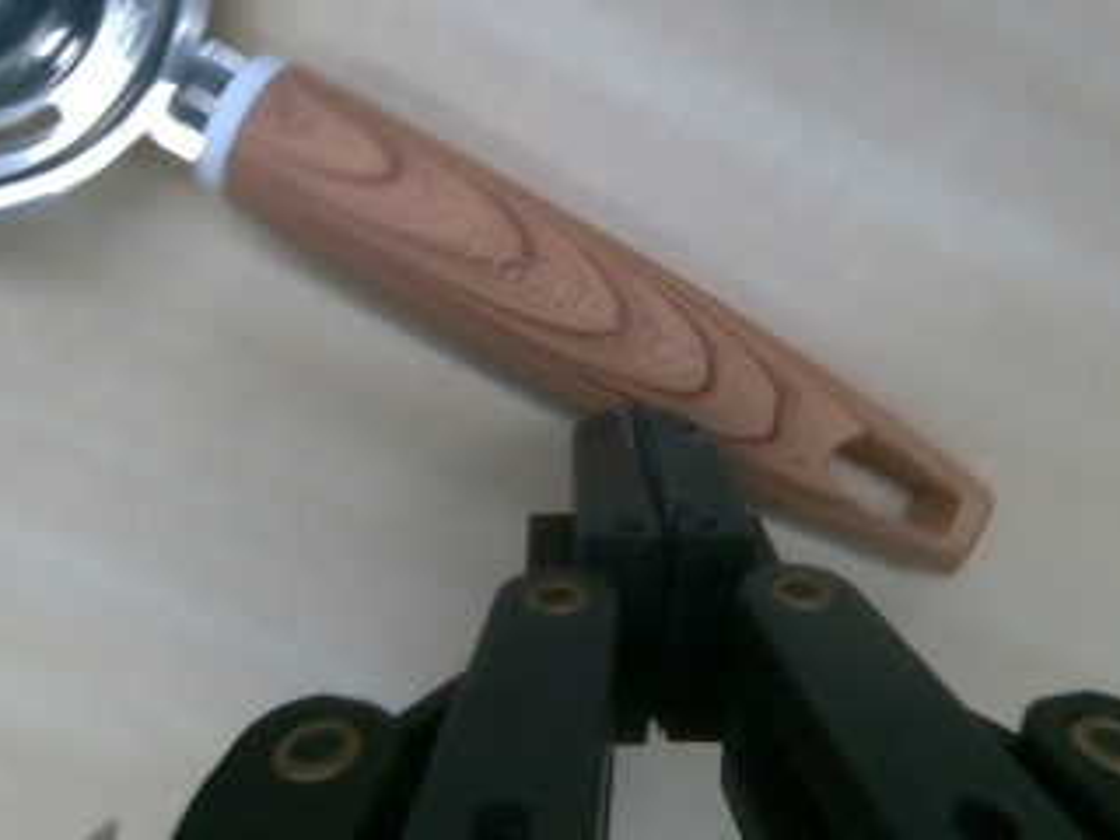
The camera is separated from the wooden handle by thirteen centimetres.
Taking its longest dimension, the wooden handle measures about fourteen centimetres.
